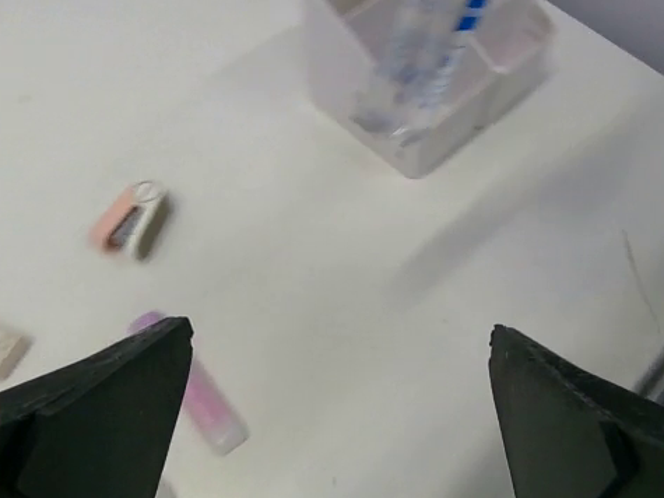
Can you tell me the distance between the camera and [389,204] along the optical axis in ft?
1.569

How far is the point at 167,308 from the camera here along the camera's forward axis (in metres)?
0.419

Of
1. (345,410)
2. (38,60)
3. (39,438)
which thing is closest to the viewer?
(39,438)

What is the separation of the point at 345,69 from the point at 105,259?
9.71 inches

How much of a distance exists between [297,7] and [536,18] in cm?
25.3

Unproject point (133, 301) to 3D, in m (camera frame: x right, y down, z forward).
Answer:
(-0.150, 0.040, 0.420)

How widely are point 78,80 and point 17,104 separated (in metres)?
0.058

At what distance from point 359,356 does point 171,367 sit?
280mm

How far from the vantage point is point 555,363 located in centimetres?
10.7

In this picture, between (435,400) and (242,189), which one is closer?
(435,400)

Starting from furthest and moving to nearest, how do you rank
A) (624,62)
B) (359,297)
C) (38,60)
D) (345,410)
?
(624,62) > (38,60) > (359,297) > (345,410)

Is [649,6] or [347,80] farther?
[649,6]

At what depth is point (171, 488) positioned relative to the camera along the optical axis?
353 mm

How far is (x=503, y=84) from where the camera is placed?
0.489m

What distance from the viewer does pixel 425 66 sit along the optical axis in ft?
1.516

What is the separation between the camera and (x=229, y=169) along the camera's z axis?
1.607 ft

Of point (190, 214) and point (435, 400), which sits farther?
point (190, 214)

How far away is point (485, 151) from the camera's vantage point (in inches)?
20.29

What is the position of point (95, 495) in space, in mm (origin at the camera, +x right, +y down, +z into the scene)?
(-43, 44, 98)

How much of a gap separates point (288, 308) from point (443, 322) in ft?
0.396

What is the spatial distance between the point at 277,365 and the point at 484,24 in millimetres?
344

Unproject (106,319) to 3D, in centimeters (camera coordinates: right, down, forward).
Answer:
(-16.7, 5.3, 41.2)

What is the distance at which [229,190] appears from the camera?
478 millimetres
